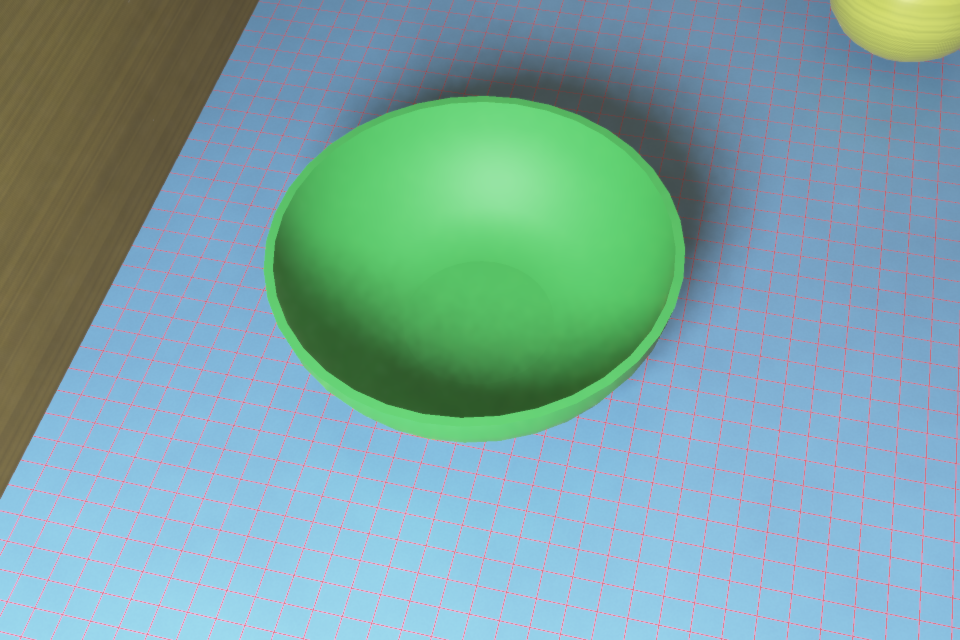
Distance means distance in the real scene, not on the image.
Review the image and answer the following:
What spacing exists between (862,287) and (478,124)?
0.149 m

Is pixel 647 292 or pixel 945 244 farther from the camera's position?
pixel 945 244

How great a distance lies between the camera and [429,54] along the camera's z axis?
517 mm

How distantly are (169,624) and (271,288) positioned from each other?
0.108 m

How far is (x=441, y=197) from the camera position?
45.0 centimetres

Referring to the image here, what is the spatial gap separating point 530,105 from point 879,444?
0.542 feet

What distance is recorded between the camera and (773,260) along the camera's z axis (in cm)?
44.6

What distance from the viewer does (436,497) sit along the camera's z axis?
396mm

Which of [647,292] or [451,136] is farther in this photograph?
[451,136]

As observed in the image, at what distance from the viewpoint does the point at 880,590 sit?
0.372m

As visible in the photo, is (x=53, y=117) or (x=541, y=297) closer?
(x=53, y=117)

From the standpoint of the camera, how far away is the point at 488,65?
0.511m

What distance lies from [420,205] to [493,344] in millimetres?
62

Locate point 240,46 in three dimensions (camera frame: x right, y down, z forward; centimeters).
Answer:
(-10.2, -11.7, 52.4)

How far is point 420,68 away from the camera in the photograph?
20.15 inches

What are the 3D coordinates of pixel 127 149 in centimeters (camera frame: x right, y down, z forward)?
(-12.8, -6.2, 44.5)

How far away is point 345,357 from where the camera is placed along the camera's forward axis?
41.1 cm
